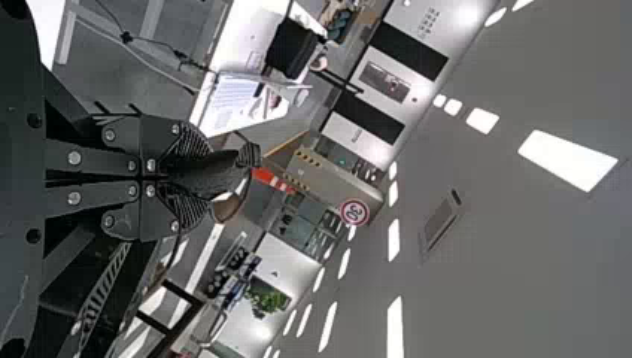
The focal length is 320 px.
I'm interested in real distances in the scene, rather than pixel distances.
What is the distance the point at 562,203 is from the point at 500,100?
2.809 meters

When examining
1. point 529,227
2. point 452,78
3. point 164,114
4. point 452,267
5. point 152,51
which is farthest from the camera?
point 452,78

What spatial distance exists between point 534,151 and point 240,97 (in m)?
2.872

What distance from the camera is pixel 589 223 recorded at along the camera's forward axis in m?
1.986

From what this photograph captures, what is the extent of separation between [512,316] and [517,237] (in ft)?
2.206

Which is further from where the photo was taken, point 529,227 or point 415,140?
point 415,140

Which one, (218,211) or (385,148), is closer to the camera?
(218,211)

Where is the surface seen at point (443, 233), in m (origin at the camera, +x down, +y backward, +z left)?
(0.674, -3.892, -1.535)

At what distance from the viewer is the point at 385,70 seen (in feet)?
31.429

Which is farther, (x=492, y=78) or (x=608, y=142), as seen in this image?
(x=492, y=78)

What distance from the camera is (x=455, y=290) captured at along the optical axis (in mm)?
2998

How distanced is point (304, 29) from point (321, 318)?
6789mm

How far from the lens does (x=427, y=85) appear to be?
9405 mm

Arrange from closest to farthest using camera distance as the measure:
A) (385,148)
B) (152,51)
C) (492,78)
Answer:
(152,51)
(492,78)
(385,148)

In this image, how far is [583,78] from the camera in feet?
9.732

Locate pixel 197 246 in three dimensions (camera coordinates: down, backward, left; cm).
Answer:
(108.7, -506.1, 186.9)

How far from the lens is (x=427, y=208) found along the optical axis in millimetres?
4959

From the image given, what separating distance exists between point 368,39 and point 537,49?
5.794 m

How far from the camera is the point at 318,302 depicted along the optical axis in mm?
8229

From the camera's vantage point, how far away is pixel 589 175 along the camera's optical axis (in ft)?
7.177

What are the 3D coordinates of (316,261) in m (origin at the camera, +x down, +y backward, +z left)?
(2.804, -10.768, -0.011)

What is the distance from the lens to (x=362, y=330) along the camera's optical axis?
4613 mm

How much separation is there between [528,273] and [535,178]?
37.80 inches
